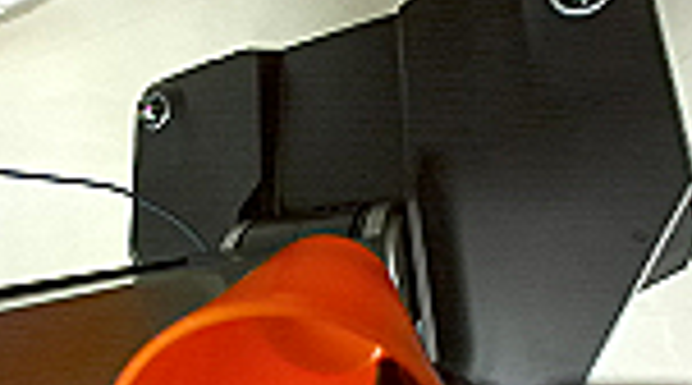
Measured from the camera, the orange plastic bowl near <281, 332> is 17 centimeters away.
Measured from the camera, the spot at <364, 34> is 52 centimeters away.
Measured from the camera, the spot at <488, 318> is 37 centimeters away.
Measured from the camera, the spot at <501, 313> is 36 centimeters away.
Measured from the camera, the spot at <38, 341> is 12 centimeters away.
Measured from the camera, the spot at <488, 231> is 38 centimeters away.
